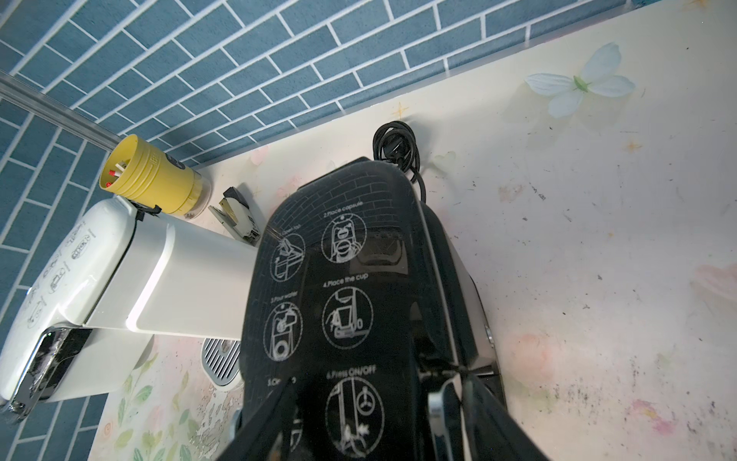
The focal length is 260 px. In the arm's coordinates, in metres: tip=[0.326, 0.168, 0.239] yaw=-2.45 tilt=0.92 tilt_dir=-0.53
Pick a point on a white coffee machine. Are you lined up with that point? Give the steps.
White coffee machine: at (119, 287)
Spot straight below the gripper: (373, 387)
Offset right in the picture ~ -0.263 m
Offset up in the picture ~ 0.060 m
Picture right, in the arm's axes = (cos(yaw), sin(yaw)) = (cos(-2.45), sin(-2.45)) = (-0.770, -0.638)
Picture up, in the arm's axes = (-sin(yaw), cos(yaw)) = (0.638, -0.770)
Move = offset right * picture right + offset up * picture up = -0.263 * (-0.770, -0.638) + 0.060 * (0.638, -0.770) = (0.241, 0.122) m
Goal = tip + move = (0.326, 0.168) + (0.241, 0.122) = (0.567, 0.290) m
Distance to move = sqrt(0.241**2 + 0.122**2) = 0.270 m
Lined up (within 0.02 m)? 0.270 >= 0.02, so no
